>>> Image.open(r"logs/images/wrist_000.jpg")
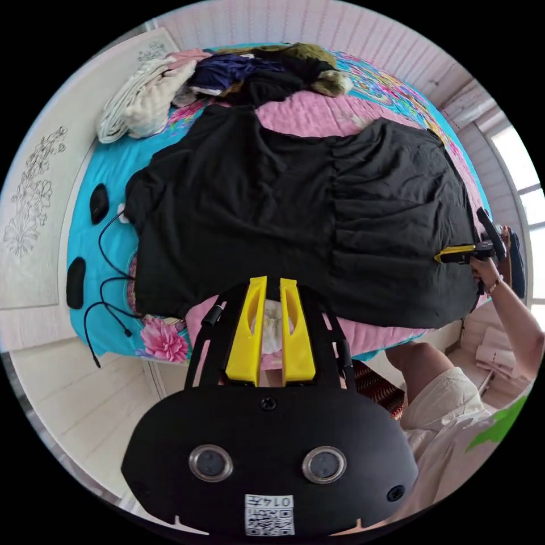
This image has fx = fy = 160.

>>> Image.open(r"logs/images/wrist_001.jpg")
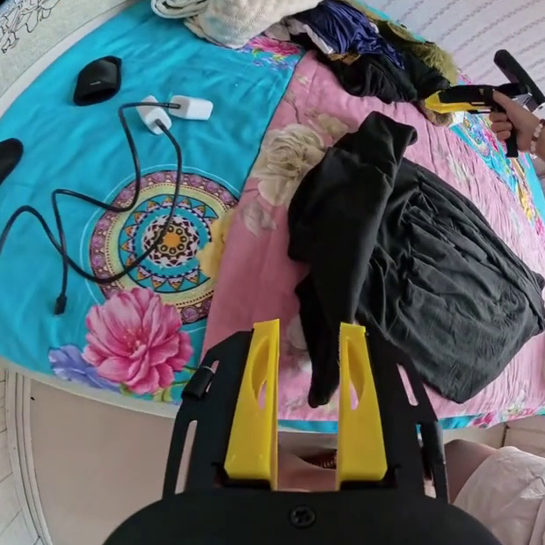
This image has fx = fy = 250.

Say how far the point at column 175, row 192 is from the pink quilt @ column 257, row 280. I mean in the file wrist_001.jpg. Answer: Around 179 millimetres.
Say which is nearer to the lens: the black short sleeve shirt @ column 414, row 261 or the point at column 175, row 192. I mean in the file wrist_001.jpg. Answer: The point at column 175, row 192, I think.
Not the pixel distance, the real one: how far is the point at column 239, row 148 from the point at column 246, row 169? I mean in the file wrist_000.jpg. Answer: The distance is about 69 millimetres.
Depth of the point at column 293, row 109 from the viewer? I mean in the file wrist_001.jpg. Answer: About 486 millimetres.
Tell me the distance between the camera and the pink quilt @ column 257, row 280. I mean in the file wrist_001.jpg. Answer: Maybe 344 millimetres.
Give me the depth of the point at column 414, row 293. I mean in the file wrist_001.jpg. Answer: I'd estimate 404 millimetres.
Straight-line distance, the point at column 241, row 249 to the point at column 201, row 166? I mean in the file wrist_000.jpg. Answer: It comes to 251 millimetres.
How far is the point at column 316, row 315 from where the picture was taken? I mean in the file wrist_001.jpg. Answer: Roughly 331 millimetres from the viewpoint.
